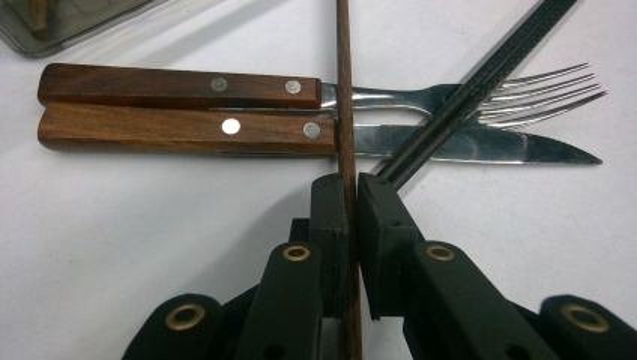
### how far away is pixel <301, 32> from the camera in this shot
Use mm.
It's 147 mm away.

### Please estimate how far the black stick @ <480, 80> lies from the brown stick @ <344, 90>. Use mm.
It's about 59 mm.

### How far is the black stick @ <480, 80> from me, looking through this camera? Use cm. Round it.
Close to 14 cm.

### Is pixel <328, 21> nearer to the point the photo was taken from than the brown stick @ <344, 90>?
nope

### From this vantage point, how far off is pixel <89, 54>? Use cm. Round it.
13 cm.

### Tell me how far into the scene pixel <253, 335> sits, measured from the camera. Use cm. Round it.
I'd say 5 cm.

